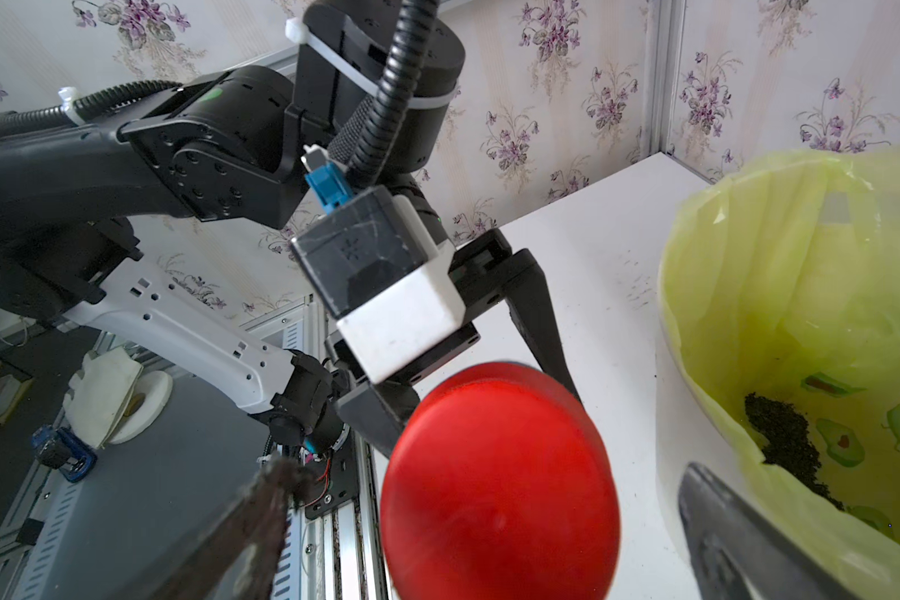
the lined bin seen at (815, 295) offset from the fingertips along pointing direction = 8.3 in
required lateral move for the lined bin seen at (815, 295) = right
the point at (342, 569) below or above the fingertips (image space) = below
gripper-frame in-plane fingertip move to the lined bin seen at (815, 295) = right 10.8 in / down 2.8 in
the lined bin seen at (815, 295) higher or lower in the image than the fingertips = higher
